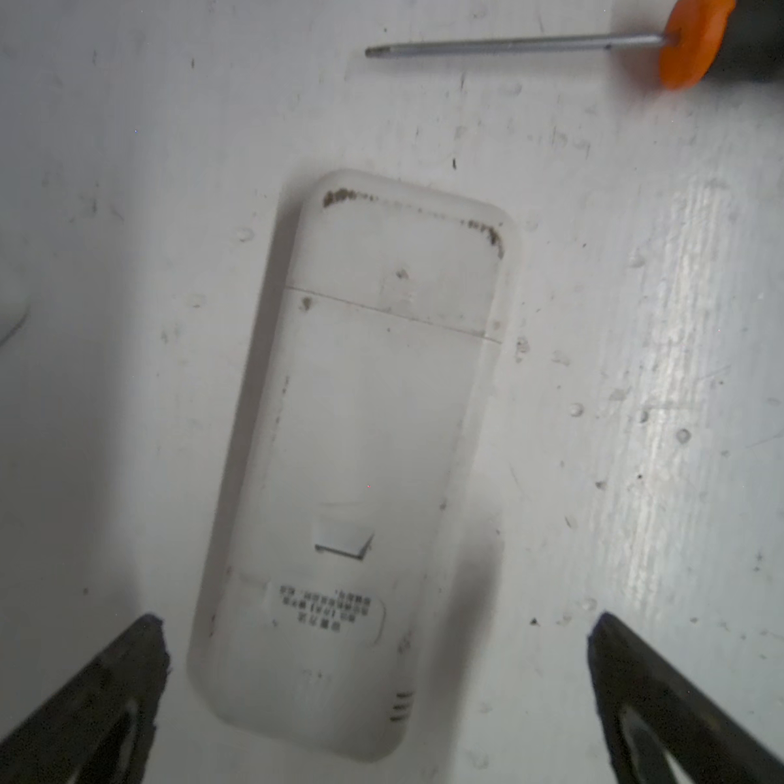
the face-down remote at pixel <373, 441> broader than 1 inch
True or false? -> true
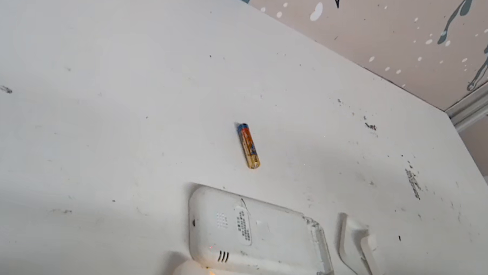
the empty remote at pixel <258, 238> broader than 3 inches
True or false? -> false
